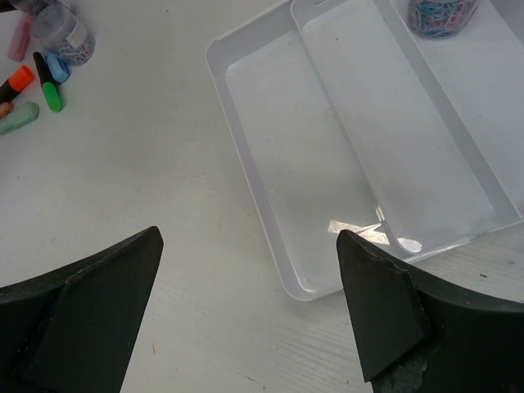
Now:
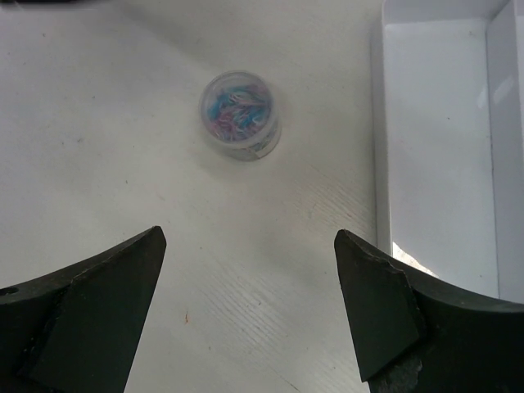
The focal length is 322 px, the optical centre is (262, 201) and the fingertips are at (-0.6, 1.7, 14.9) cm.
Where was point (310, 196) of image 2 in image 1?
[216, 211]
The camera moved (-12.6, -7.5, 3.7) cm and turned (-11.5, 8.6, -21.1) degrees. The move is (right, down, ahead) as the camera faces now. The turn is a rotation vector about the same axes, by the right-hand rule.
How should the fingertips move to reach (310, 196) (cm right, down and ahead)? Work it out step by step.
Same point in image 1: (216, 211)
Lens distortion: small
Corrected for the turn = (216, 211) rotated by (11.5, -8.6, 21.1) degrees = (176, 119)
Shift in x = 176 - 310 = -134 px
Pixels from centre = 176 - 262 = -86 px
Depth = (focal length · move right - pixels from centre · move ahead) / shift = (322 · (-12.6) - (-86) · 3.7) / (-134) = (-4057.2 - (-318.2)) / (-134) = -3739 / (-134) = 27.9 cm
Right of the camera = (x - centre x) · depth / focal length = (310 - 262) · 27.9 / 322 = 4.2 cm
Down from the camera = (y - centre y) · depth / focal length = (196 - 201) · 27.9 / 322 = -0.4 cm
From the fingertips = (right, down, depth) - fingertips = (4.2, -0.4, 27.9) - (-0.6, 1.7, 14.9) = (4.8, -2.1, 13.0) cm
Between the fingers? no
